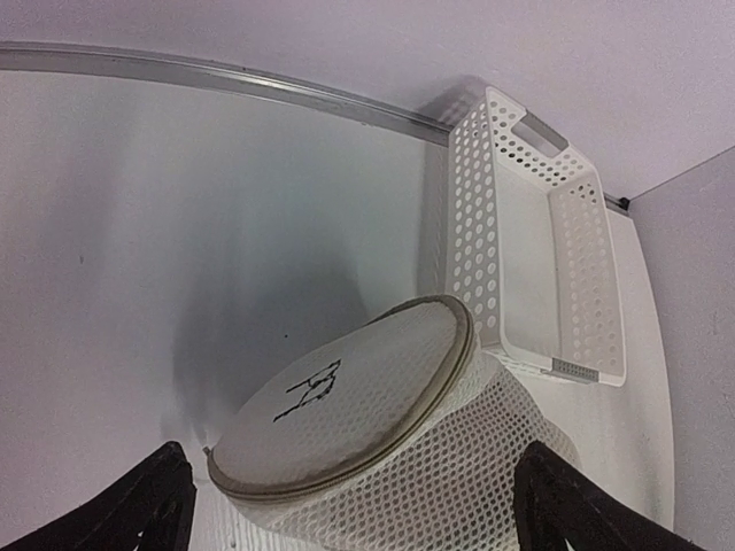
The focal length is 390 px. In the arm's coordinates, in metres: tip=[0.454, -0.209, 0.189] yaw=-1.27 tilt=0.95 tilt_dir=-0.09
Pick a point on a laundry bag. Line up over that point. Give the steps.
Laundry bag: at (384, 444)
Going straight down, the gripper lands at: (274, 452)
Offset right in the image ~ 0.028 m
Offset up in the image ~ 0.006 m
Image right, in the arm's axes = (cos(yaw), sin(yaw)) = (cos(-1.27), sin(-1.27)) = (0.296, -0.955)
Image up, in the arm's axes = (-sin(yaw), cos(yaw)) = (0.955, 0.296)
Move = offset right * image right + offset up * image up = 0.028 * (0.296, -0.955) + 0.006 * (0.955, 0.296) = (0.014, -0.025) m
Target = tip + move = (0.454, -0.209) + (0.014, -0.025) = (0.468, -0.234) m
Length of the move = sqrt(0.014**2 + (-0.025)**2) = 0.029 m
Lined up to begin with (within 0.02 m)? 0.029 >= 0.02, so no
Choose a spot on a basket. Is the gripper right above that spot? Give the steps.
Basket: at (530, 257)
Going straight down, the gripper lands at: (274, 452)
Offset right in the image ~ 0.322 m
Offset up in the image ~ 0.198 m
Image right, in the arm's axes = (cos(yaw), sin(yaw)) = (cos(-1.27), sin(-1.27)) = (0.296, -0.955)
Image up, in the arm's axes = (-sin(yaw), cos(yaw)) = (0.955, 0.296)
Move = offset right * image right + offset up * image up = 0.322 * (0.296, -0.955) + 0.198 * (0.955, 0.296) = (0.284, -0.249) m
Target = tip + move = (0.454, -0.209) + (0.284, -0.249) = (0.738, -0.458) m
Length of the move = sqrt(0.284**2 + (-0.249)**2) = 0.378 m
Lined up (within 0.02 m)? 0.378 >= 0.02, so no
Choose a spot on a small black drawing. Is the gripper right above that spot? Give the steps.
Small black drawing: at (319, 383)
Going straight down, the gripper lands at: (274, 452)
Offset right in the image ~ 0.033 m
Offset up in the image ~ 0.036 m
Image right, in the arm's axes = (cos(yaw), sin(yaw)) = (cos(-1.27), sin(-1.27)) = (0.296, -0.955)
Image up, in the arm's axes = (-sin(yaw), cos(yaw)) = (0.955, 0.296)
Move = offset right * image right + offset up * image up = 0.033 * (0.296, -0.955) + 0.036 * (0.955, 0.296) = (0.044, -0.021) m
Target = tip + move = (0.454, -0.209) + (0.044, -0.021) = (0.498, -0.230) m
Length of the move = sqrt(0.044**2 + (-0.021)**2) = 0.049 m
Lined up (within 0.02 m)? 0.049 >= 0.02, so no
